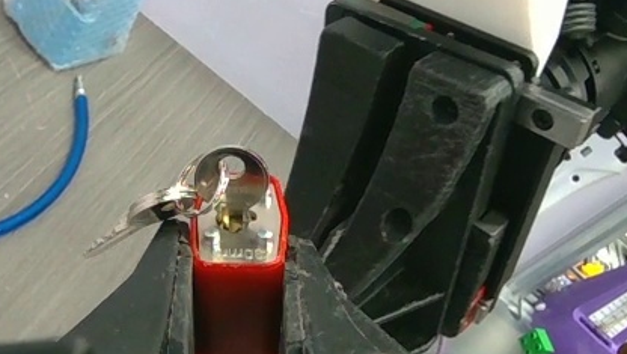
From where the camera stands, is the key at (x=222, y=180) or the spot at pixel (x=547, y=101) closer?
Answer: The key at (x=222, y=180).
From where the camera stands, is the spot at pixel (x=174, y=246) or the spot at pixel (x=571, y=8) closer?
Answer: The spot at pixel (x=174, y=246).
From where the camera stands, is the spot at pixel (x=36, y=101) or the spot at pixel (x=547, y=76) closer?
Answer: The spot at pixel (x=547, y=76).
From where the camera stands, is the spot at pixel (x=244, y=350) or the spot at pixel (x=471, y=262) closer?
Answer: The spot at pixel (x=244, y=350).
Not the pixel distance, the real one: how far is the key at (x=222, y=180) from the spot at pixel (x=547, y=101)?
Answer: Approx. 9.0 centimeters.
